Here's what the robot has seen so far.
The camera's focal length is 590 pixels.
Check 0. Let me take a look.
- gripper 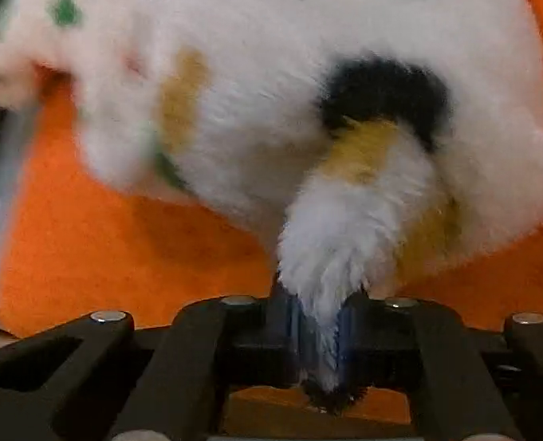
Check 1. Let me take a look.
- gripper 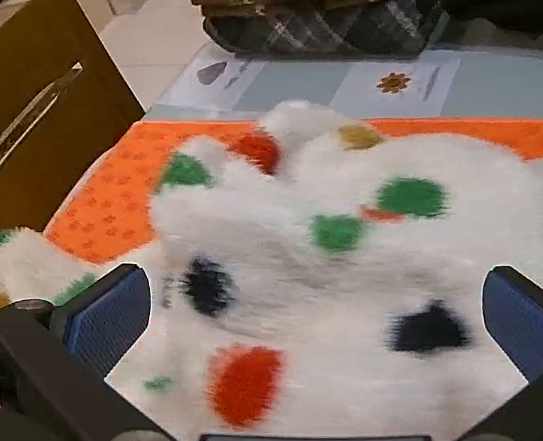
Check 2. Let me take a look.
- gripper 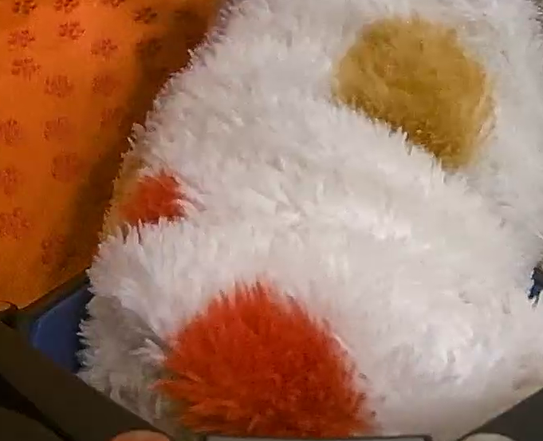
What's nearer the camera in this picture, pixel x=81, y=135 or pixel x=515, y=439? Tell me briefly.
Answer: Pixel x=515, y=439, by the look of it.
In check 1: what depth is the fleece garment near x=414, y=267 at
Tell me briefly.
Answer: Roughly 24.5 centimeters.
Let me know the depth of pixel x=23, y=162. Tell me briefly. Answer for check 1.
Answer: Estimated at 65.3 centimeters.
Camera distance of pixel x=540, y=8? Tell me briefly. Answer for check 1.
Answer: Somewhere near 42.1 centimeters.
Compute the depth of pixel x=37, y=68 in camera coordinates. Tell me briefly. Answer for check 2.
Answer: The depth is 22.4 centimeters.
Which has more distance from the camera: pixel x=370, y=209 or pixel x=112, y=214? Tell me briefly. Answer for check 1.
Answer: It's pixel x=112, y=214.
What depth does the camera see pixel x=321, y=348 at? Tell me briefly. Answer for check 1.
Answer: It's about 23.9 centimeters away.
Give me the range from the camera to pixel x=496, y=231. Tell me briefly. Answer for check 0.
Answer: Around 14.1 centimeters.
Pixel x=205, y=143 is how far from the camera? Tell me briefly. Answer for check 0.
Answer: It's about 16.7 centimeters away.
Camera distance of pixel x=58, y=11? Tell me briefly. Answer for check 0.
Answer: I'd estimate 38.2 centimeters.
